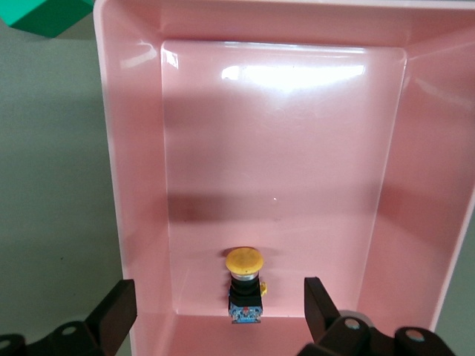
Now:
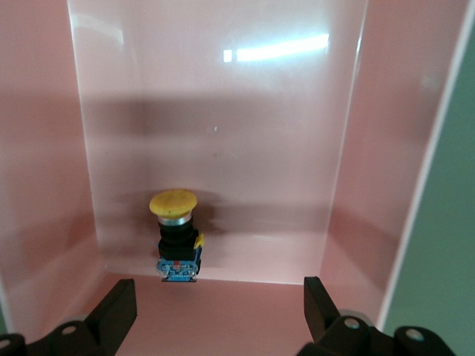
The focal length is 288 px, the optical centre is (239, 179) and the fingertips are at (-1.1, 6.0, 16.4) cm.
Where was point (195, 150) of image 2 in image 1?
[259, 217]
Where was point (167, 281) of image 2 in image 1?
[236, 323]
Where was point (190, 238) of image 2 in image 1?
[257, 288]
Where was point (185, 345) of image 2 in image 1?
out of view
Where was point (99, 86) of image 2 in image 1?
[183, 185]
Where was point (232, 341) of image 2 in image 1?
out of view
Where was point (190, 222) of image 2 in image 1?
[257, 276]
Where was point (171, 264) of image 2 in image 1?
[241, 309]
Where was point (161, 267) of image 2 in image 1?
[232, 312]
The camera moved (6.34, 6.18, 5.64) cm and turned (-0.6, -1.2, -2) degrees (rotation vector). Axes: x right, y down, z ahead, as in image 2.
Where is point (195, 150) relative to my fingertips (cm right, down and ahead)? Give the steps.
Same point in image 1: (259, 217)
Lens distortion: small
With the camera's turn undone = (259, 217) rotated by (0.6, 1.2, 2) degrees = (264, 215)
Shift in x = 264 - 195 = 69 px
Pixels from centre = 264 - 239 = 25 px
Depth = (focal length · move right - pixels from centre · move ahead) / shift = (288 · 6.34 - 25 · 5.64) / 69 = (1825.92 - 141) / 69 = 1684.92 / 69 = 24.4 cm
Right of the camera = (x - centre x) · depth / focal length = (195 - 239) · 24.4 / 288 = -3.7 cm
Down from the camera = (y - centre y) · depth / focal length = (150 - 179) · 24.4 / 288 = -2.5 cm
From the fingertips = (right, down, depth) - fingertips = (-3.7, -2.5, 24.4) - (-1.1, 6.0, 16.4) = (-2.6, -8.5, 8.0) cm
Would closing now pinch that exact spot? no
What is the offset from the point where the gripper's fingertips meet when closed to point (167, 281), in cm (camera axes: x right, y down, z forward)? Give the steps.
Same point in image 1: (236, 323)
Lens distortion: small
With the camera's turn undone = (236, 323) rotated by (0.6, 1.2, 2) degrees = (237, 319)
Shift in x = 237 - 167 = 70 px
Pixels from centre = 237 - 239 = -2 px
Depth = (focal length · move right - pixels from centre · move ahead) / shift = (288 · 6.34 - (-2) · 5.64) / 70 = (1825.92 - (-11.28)) / 70 = 1837.2 / 70 = 26.2 cm
Right of the camera = (x - centre x) · depth / focal length = (167 - 239) · 26.2 / 288 = -6.5 cm
Down from the camera = (y - centre y) · depth / focal length = (281 - 179) · 26.2 / 288 = 9.3 cm
From the fingertips = (right, down, depth) - fingertips = (-6.5, 9.3, 26.2) - (-1.1, 6.0, 16.4) = (-5.4, 3.3, 9.8) cm
Would closing now pinch that exact spot? no
